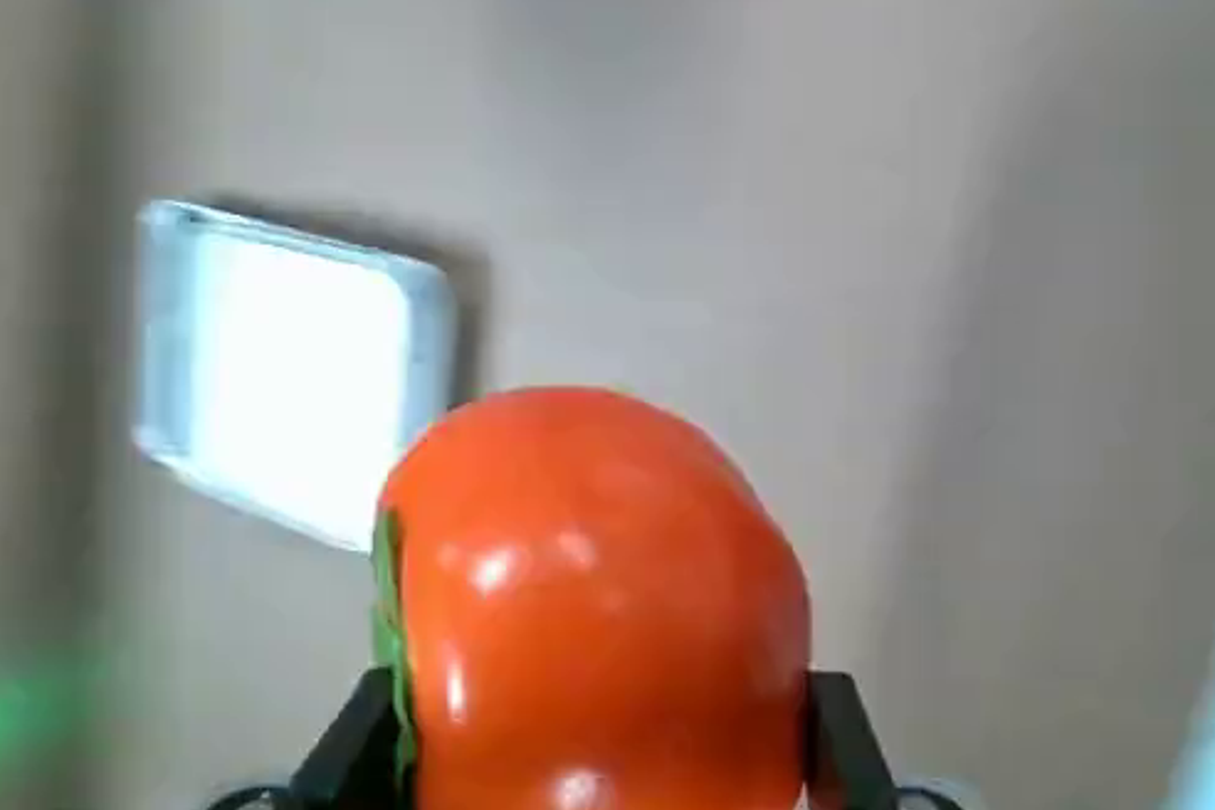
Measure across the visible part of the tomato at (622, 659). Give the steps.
Real size ≈ 5.7 cm
Opposite edges: (409, 686), (809, 636)
Size in pixels = sqrt((809 - 409)^2 + (686 - 636)^2) = 403 px
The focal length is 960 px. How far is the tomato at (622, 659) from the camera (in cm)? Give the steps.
Depth = focal length * real size / size in pixels = 960 * 5.7 / 403 = 13.6 cm
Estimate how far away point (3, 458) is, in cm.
62.3
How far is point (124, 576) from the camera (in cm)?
58.2
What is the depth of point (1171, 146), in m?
0.31
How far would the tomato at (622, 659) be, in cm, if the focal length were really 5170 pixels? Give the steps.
Depth = focal length * real size / size in pixels = 5170 * 5.7 / 403 = 73.1 cm
